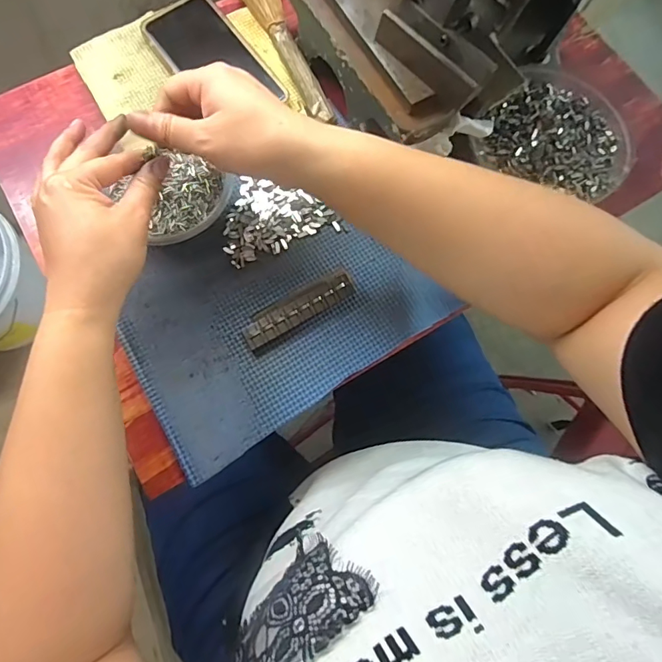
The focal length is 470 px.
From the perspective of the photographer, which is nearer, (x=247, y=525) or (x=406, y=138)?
(x=406, y=138)

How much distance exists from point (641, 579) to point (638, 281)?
15.9 cm

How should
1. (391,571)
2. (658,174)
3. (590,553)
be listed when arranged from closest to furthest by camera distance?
(590,553), (391,571), (658,174)

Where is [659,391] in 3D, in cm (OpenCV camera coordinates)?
(15.8, 2.7, 26.2)

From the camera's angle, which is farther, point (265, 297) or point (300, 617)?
point (265, 297)

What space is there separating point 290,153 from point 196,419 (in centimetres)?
21.8

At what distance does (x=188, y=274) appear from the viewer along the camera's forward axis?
0.385 m

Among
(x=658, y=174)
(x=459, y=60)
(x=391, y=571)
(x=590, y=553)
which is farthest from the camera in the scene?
(x=658, y=174)

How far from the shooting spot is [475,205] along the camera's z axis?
290mm

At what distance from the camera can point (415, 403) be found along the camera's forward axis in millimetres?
576

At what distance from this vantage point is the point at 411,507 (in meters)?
0.277

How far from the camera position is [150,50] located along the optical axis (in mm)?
418

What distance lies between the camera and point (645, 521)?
0.732ft

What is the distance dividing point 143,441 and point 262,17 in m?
0.414

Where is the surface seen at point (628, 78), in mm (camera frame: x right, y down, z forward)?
(296, -259, 499)

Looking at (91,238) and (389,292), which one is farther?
(389,292)

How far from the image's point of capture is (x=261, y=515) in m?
0.502

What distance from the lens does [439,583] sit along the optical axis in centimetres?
24.9

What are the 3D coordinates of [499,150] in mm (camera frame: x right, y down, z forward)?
(145, -162, 427)

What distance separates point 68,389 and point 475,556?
0.741ft

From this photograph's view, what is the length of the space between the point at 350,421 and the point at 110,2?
631 millimetres

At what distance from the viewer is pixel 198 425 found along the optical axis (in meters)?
0.372

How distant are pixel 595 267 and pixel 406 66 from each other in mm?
205
